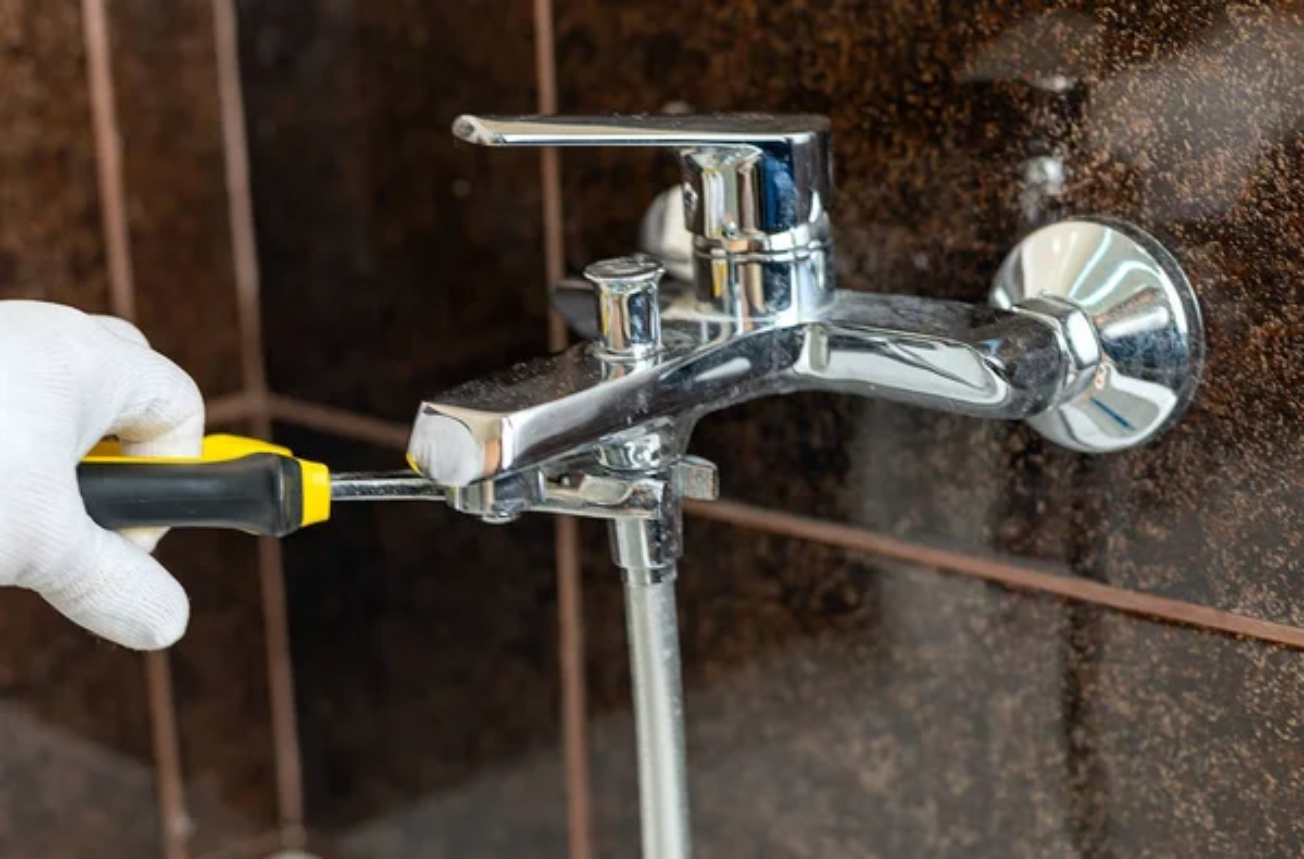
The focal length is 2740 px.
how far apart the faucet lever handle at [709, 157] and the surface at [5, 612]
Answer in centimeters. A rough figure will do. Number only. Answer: 37
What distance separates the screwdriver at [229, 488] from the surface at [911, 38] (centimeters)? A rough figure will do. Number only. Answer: 26
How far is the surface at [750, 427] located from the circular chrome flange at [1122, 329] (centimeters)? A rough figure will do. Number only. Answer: 17
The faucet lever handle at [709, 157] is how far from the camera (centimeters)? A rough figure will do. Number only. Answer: 79
